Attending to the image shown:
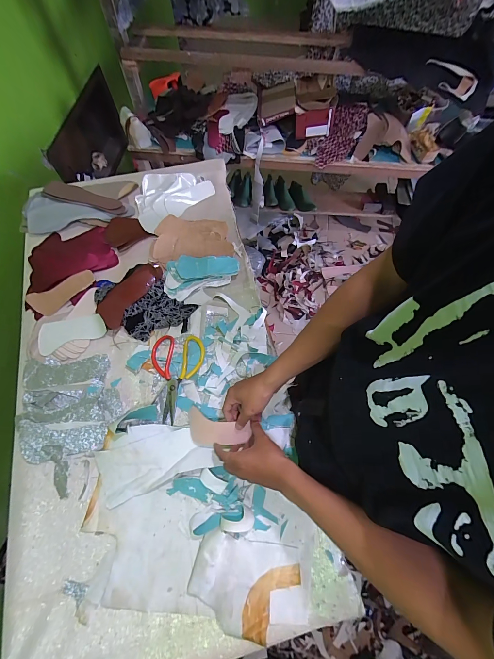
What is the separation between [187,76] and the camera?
1151mm

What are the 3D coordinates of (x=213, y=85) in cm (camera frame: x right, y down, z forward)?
(-13.7, -99.1, 115.6)

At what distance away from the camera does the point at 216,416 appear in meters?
0.636

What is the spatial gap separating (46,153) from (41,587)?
4.496 ft

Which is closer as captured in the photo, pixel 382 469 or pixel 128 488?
pixel 382 469

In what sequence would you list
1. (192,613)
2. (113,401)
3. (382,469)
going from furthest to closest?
1. (113,401)
2. (192,613)
3. (382,469)

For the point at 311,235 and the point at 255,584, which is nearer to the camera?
the point at 255,584

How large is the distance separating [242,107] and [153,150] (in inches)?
15.50

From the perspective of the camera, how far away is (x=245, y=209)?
1.651 m

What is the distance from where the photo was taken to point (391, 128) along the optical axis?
42.10 inches

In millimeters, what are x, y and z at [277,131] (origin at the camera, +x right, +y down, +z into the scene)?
(122, -783, 1124)

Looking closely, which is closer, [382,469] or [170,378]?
[382,469]

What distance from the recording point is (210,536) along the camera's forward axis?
0.527m

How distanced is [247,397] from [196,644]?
425 mm

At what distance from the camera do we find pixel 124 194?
0.854 meters

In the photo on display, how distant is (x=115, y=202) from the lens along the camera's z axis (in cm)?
83.6

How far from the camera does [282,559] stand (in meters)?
0.534

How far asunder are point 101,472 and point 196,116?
1229mm

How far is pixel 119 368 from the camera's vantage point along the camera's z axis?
0.680 m

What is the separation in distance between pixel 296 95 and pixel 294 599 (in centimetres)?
155.1

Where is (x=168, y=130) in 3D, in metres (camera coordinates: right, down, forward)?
(-0.314, -0.792, 1.134)

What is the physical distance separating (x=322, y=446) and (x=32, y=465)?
0.590 metres

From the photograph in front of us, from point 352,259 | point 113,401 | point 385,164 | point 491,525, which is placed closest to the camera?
point 491,525
